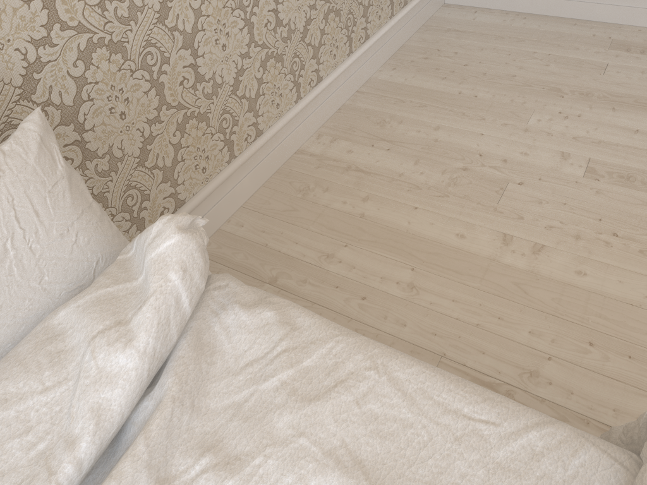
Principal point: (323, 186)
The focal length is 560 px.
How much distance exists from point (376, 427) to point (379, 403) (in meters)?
0.03

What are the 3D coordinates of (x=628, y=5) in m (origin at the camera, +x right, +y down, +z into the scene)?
(1.33, -0.79, 2.43)

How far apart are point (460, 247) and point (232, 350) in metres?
0.92

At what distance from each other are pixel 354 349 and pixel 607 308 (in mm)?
871

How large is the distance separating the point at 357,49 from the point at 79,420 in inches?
70.6

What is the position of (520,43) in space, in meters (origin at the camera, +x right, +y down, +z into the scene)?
(0.86, -0.62, 2.43)

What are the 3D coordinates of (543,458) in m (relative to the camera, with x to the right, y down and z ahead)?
(0.24, 0.30, 0.62)

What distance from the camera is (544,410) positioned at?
3.79 feet

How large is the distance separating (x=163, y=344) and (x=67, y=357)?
12 cm

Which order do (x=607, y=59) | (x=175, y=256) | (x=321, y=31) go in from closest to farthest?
1. (x=175, y=256)
2. (x=321, y=31)
3. (x=607, y=59)

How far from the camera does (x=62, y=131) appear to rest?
115 centimetres

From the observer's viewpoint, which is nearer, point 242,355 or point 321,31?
point 242,355

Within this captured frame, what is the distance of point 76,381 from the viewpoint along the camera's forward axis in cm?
66

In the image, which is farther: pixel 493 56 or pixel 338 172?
pixel 493 56

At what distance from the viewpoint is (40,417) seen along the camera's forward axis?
2.10ft

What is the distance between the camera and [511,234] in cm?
155

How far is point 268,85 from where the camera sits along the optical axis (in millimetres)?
1735

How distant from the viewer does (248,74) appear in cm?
163

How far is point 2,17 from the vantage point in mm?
985

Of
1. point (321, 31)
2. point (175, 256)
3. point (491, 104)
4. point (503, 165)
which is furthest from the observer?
point (491, 104)

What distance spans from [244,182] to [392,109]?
2.26 feet

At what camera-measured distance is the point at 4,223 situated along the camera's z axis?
0.74 meters
